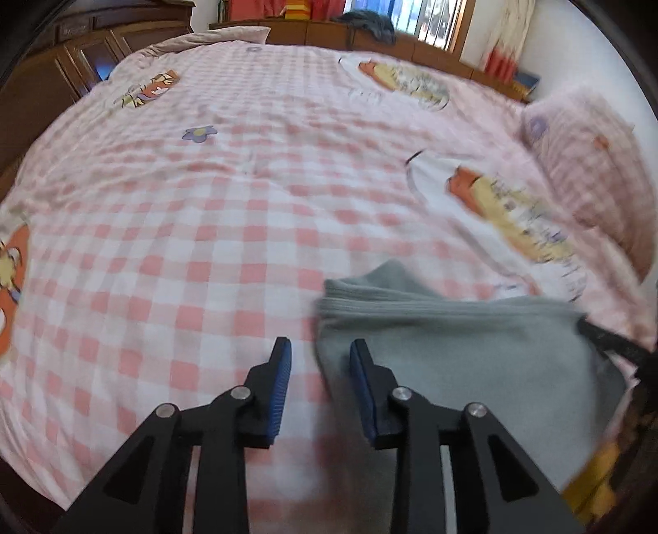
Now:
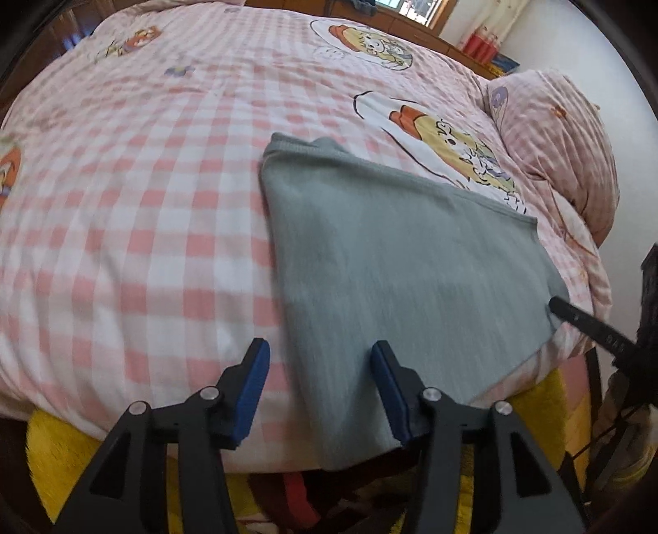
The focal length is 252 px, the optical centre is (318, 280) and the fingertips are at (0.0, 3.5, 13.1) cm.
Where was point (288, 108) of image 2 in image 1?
[336, 197]
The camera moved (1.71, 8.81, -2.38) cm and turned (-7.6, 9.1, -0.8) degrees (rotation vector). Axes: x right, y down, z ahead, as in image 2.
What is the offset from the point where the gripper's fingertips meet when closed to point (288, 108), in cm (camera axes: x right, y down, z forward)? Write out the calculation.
Same point in image 1: (336, 197)
Lens distortion: too large to triangulate
Depth by eye ≈ 23.2 cm
Right of the camera ≈ -3.3 cm
Down from the camera ≈ -19.2 cm
Offset = (right, down, depth) - fingertips = (-3.3, -19.2, 23.2) - (0.0, 3.5, 13.1) = (-3.3, -22.7, 10.1) cm
If I closed now, would that point be between the fingertips? no
